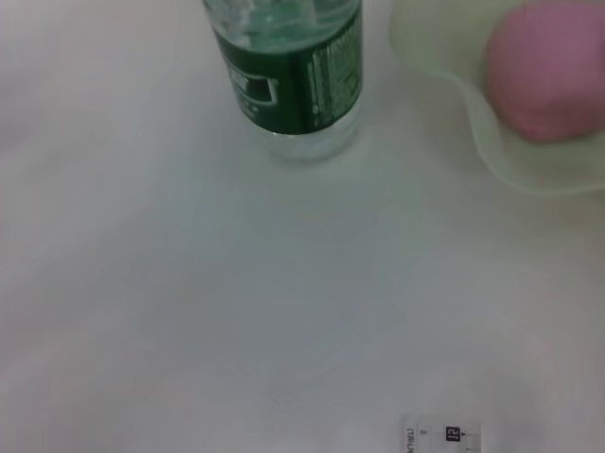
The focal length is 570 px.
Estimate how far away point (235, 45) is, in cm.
21.3
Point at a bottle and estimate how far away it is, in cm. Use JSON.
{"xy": [290, 51], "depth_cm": 20.9}
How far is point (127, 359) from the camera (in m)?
0.251
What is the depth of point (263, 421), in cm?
23.4
